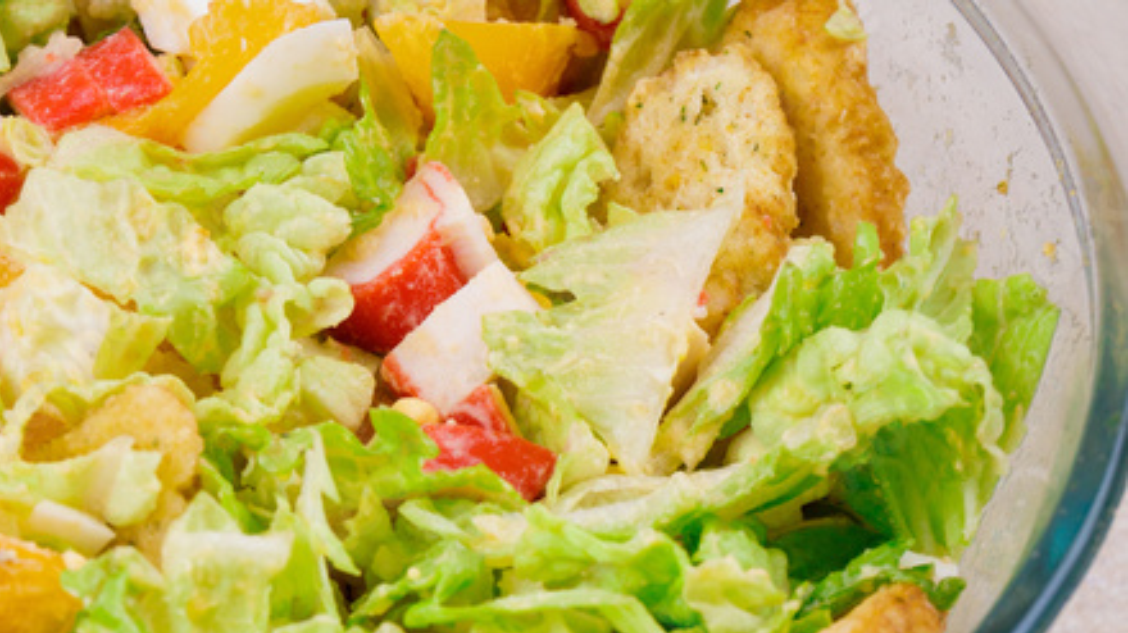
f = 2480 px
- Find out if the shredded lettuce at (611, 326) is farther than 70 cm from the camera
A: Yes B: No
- B
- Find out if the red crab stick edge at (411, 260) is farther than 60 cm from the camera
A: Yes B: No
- B
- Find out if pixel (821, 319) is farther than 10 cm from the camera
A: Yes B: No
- A
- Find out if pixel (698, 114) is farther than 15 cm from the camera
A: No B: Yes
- B
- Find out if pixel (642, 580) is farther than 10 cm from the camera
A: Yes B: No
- A
